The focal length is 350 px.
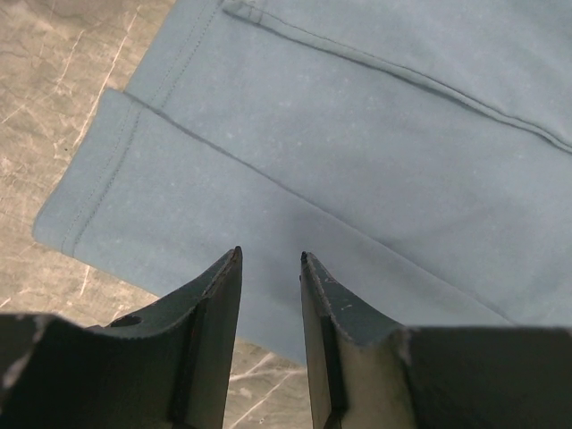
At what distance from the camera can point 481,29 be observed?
8.58 inches

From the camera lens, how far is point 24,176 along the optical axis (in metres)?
0.205

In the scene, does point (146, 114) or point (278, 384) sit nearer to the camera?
point (146, 114)

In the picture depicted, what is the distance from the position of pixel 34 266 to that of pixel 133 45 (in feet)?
0.479

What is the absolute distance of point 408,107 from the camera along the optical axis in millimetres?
219

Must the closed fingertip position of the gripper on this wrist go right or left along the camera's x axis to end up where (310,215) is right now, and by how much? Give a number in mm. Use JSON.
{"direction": "right", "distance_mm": 22}

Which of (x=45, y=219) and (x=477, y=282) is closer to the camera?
(x=45, y=219)

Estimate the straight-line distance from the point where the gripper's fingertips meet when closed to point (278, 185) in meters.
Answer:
0.077

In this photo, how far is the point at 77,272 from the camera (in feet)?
0.701

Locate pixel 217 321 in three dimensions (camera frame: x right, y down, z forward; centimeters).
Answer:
(-2.0, 3.0, 10.2)

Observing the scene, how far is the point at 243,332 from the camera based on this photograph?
22.6 centimetres

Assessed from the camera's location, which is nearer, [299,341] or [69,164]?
[69,164]

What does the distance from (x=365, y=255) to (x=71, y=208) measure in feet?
0.596

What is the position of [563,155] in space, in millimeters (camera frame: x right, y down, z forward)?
(187, -41, 232)

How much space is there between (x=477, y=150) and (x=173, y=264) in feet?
0.683

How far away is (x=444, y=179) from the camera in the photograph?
22.6 cm

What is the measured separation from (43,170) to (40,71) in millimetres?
57

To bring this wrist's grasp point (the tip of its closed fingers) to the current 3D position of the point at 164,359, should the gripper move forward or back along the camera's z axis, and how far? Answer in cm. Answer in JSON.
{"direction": "back", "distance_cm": 9.1}

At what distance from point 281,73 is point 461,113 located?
4.65 inches

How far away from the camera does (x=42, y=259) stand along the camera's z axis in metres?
0.211

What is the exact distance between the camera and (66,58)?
0.200 metres

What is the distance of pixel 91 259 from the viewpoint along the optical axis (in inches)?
8.08

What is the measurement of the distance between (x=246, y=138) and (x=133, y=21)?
0.304 feet

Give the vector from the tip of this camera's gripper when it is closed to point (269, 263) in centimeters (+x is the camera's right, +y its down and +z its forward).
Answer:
(-0.4, 1.2, 7.3)

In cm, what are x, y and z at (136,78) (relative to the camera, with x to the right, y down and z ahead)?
(-8.7, -8.1, 20.3)
